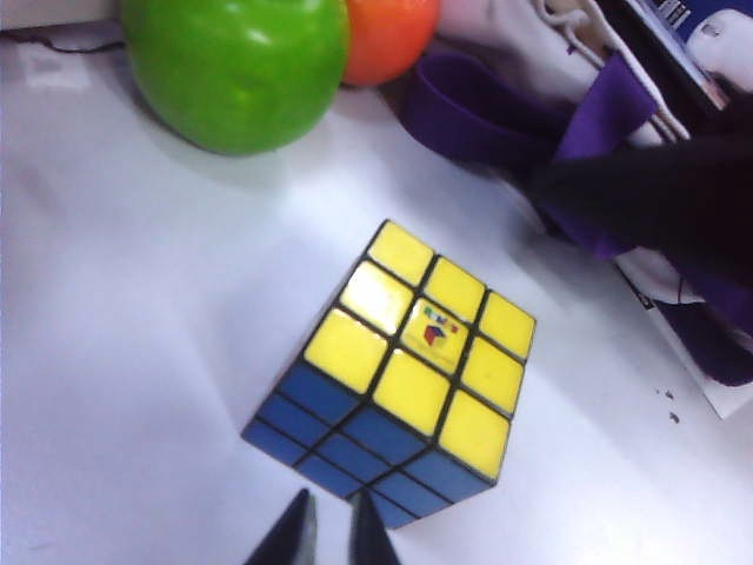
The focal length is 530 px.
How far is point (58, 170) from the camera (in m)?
0.177
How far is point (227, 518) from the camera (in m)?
0.146
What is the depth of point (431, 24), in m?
0.249
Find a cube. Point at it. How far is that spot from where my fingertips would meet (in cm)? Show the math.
Where the fingertips would meet: at (334, 498), depth ≈ 9.5 cm
Cube: at (393, 405), depth ≈ 12.2 cm
Forward = object depth − fingertip depth = 12.2 − 9.5 = 2.7 cm
Right of the fingertips ≈ 1.1 cm
Down from the fingertips ≈ -1.0 cm
Distance = √(forward² + right² + down²) = √(2.7² + 1.1² + (-1.0)²) = 3.1 cm
